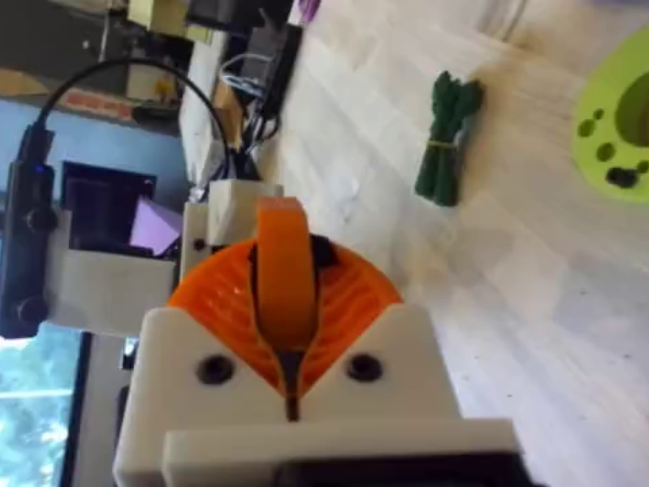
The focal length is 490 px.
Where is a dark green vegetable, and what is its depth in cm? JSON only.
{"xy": [445, 133], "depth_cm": 38.3}
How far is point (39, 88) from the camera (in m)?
3.349
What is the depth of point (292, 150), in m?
0.781
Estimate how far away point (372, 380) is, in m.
0.133
